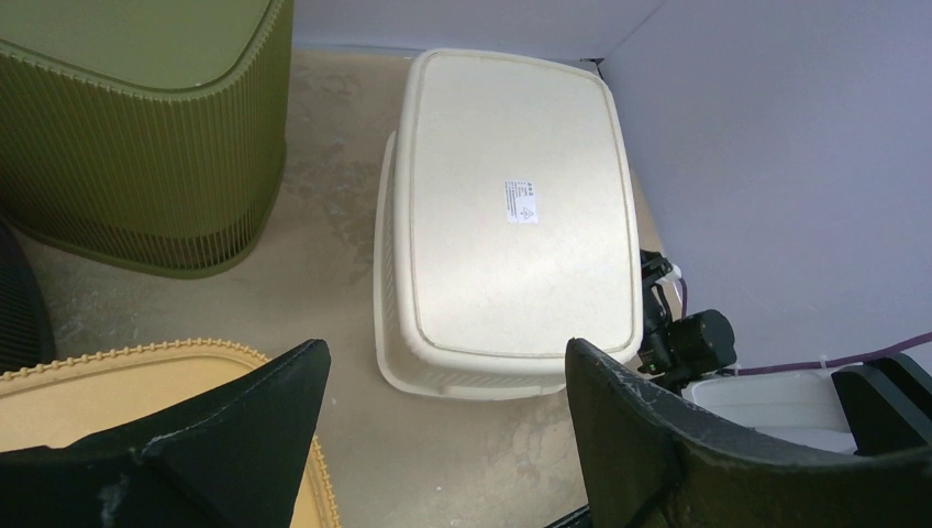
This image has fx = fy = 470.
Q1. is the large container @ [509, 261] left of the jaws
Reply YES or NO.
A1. NO

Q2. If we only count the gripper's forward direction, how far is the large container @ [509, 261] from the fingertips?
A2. 23.7cm

